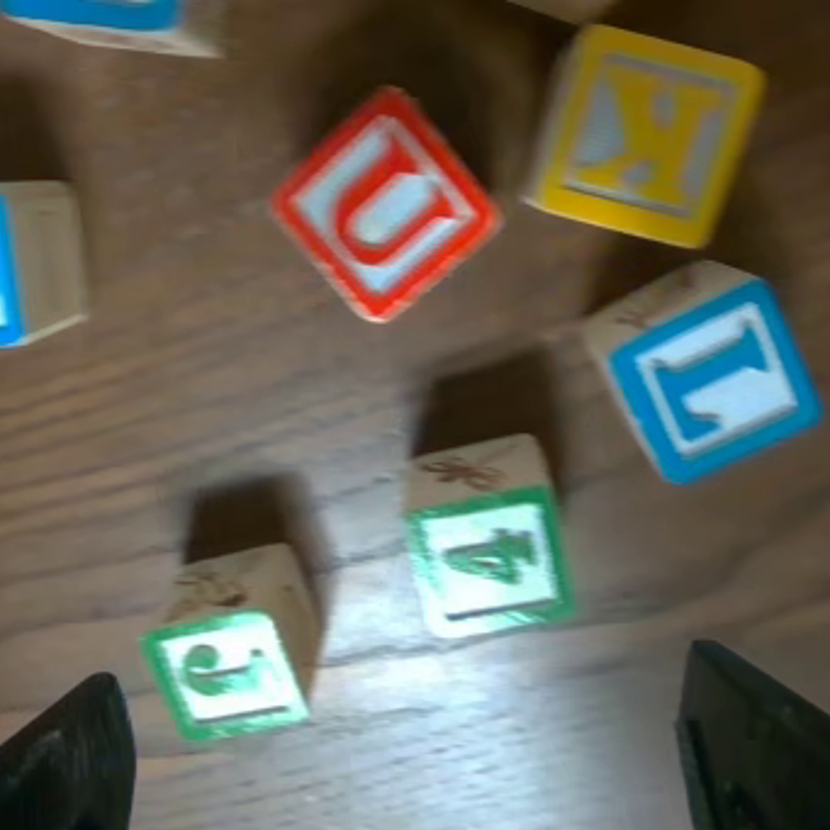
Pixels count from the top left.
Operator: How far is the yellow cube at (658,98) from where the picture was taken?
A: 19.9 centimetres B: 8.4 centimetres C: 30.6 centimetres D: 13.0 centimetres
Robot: D
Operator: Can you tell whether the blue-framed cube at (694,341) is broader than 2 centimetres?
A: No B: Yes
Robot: B
